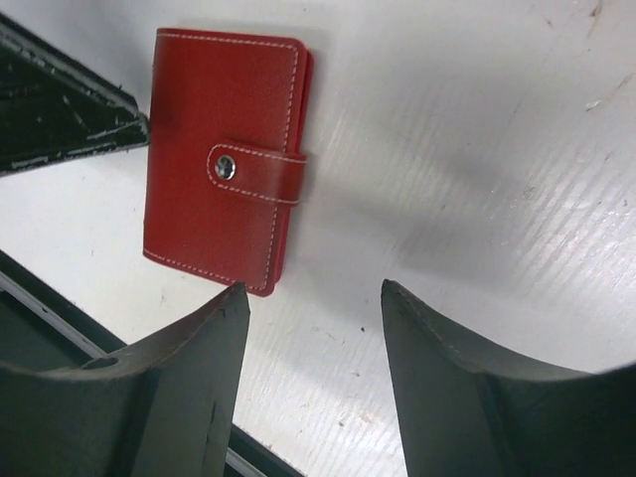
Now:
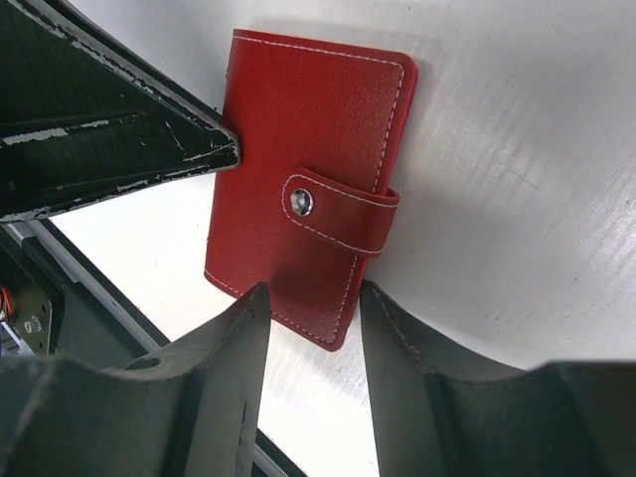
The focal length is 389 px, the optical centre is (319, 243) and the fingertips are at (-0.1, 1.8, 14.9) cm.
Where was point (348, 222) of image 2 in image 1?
[266, 178]
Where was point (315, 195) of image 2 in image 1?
[236, 160]
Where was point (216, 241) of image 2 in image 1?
[151, 219]
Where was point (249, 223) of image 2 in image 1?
[181, 195]
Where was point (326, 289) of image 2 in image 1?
[254, 241]
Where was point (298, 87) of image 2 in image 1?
[214, 72]
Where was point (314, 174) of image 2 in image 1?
[233, 142]
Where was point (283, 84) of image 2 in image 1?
[201, 71]
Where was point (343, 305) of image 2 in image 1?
[270, 252]
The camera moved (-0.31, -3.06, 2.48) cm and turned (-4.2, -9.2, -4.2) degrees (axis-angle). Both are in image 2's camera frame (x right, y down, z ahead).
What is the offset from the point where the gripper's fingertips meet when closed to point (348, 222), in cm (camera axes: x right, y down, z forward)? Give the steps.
Same point in image 1: (266, 178)
Lens distortion: small
With the camera's turn undone = (266, 178) rotated by (4.2, 9.2, 4.2) degrees = (334, 147)
Disparity in y = 147 − 222 = -75 px
Pixels from centre = 147 − 243 = -96 px
Depth = (focal length × move down − pixels from centre × move ahead) ÷ disparity = (389 × (-3.06) − (-96) × 2.48) ÷ (-75) = (-1190.34 − (-238.08)) ÷ (-75) = -952.26 ÷ (-75) = 12.7 cm
Right of the camera = (x − centre x) × depth ÷ focal length = (348 − 319) × 12.7 ÷ 389 = 0.9 cm
Down from the camera = (y − centre y) × depth ÷ focal length = (222 − 243) × 12.7 ÷ 389 = -0.7 cm
Offset = (right, down, depth) − fingertips = (0.9, -0.7, 12.7) − (-0.1, 1.8, 14.9) = (1.0, -2.5, -2.2) cm
Would the fingertips close on that exact spot? no
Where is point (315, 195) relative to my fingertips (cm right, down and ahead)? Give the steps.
Same point in image 1: (236, 160)
Lens distortion: small
With the camera's turn undone = (236, 160) rotated by (4.2, 9.2, 4.2) degrees = (306, 128)
Disparity in y = 128 − 195 = -67 px
Pixels from centre = 128 − 243 = -115 px
Depth = (focal length × move down − pixels from centre × move ahead) ÷ disparity = (389 × (-3.06) − (-115) × 2.48) ÷ (-67) = (-1190.34 − (-285.2)) ÷ (-67) = -905.14 ÷ (-67) = 13.5 cm
Right of the camera = (x − centre x) × depth ÷ focal length = (315 − 319) × 13.5 ÷ 389 = -0.1 cm
Down from the camera = (y − centre y) × depth ÷ focal length = (195 − 243) × 13.5 ÷ 389 = -1.7 cm
Offset = (right, down, depth) − fingertips = (-0.1, -1.7, 13.5) − (-0.1, 1.8, 14.9) = (0.0, -3.5, -1.4) cm
Would the fingertips close on that exact spot? no
